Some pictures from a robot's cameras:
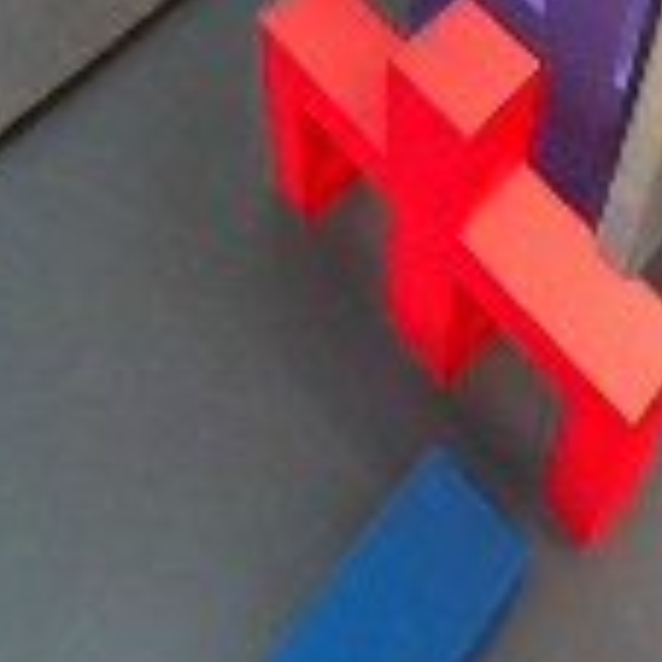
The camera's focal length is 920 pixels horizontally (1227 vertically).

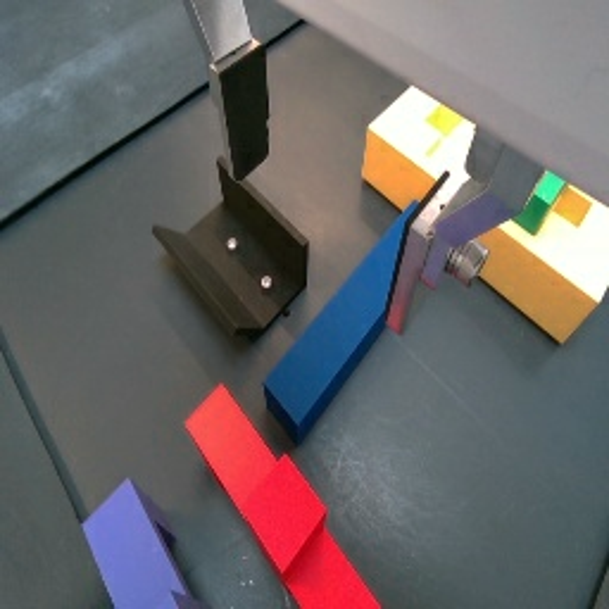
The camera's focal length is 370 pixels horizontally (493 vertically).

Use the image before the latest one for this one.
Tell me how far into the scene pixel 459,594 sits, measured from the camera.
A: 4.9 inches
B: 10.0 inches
B
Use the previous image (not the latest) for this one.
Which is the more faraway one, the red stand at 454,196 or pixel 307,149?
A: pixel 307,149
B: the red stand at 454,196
A
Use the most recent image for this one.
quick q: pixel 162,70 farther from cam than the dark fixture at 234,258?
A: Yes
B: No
A
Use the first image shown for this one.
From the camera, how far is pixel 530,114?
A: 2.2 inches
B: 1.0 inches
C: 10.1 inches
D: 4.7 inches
C
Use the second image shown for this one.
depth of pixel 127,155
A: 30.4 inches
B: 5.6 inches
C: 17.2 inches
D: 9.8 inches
C
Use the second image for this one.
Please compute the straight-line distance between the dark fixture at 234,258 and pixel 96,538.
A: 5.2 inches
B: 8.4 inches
B
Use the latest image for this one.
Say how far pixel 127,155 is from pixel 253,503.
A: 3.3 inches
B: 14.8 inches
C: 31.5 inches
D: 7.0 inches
B
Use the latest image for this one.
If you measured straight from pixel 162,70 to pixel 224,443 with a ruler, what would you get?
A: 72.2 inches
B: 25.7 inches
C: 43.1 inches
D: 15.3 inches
D
